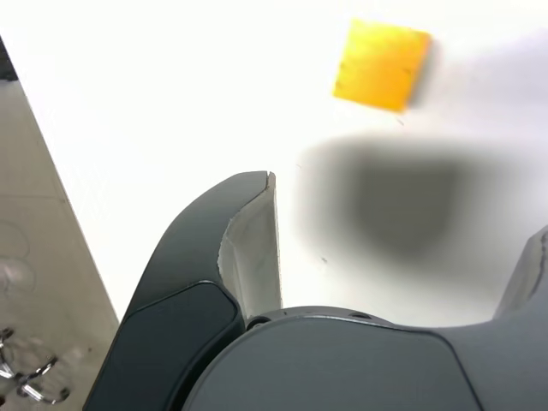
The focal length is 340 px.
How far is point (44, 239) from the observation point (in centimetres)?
167.1

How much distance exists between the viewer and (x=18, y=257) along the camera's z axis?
1.815m

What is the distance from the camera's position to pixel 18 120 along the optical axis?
1.394 m

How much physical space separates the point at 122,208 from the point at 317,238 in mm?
197

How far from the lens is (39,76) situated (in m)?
0.291

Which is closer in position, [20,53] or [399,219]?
[399,219]

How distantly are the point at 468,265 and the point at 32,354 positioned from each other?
2.844 m

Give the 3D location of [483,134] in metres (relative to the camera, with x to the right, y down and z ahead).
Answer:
(0.132, -0.044, 0.207)

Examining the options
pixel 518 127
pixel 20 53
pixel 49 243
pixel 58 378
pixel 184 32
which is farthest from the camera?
pixel 58 378

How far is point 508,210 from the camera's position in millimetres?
222

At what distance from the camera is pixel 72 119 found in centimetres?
30.1

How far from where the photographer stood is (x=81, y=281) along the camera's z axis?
1.716 metres

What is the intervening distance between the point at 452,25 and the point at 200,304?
0.678ft

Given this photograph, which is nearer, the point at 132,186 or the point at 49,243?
the point at 132,186

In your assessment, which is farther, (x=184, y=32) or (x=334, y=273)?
(x=334, y=273)

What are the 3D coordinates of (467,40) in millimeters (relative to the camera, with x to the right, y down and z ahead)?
(111, -94, 188)

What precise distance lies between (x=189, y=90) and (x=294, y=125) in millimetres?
86

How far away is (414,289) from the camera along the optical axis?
0.886 ft

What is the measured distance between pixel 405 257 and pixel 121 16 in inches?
11.08

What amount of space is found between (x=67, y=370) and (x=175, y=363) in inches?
107.39

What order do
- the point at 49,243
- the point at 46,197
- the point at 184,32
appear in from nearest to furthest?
the point at 184,32 < the point at 46,197 < the point at 49,243

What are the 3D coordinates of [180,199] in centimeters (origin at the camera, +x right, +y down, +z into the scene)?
(-8.3, -0.6, 30.3)

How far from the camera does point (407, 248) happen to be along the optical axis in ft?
0.842
